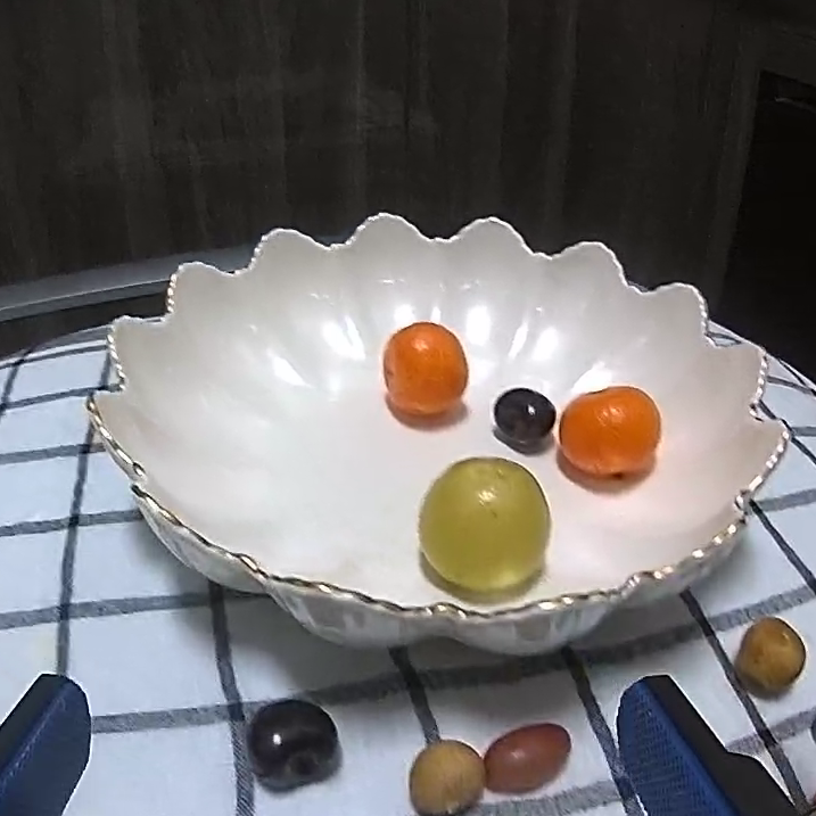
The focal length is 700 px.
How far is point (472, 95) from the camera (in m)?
0.596
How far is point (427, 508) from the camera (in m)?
0.246
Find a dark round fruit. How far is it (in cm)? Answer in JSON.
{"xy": [294, 744], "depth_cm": 19.5}
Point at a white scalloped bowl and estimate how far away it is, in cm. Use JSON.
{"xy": [256, 441], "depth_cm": 32.5}
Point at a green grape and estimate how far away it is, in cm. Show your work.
Position in the image: (484, 518)
Edges: (484, 458), (484, 593)
Size in pixels = 593 - 458 = 135 px
Actual size ≈ 4.7 cm
Distance = focal length * actual size / size in pixels = 700 * 4.7 / 135 = 24.4 cm
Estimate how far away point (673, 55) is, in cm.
58.7
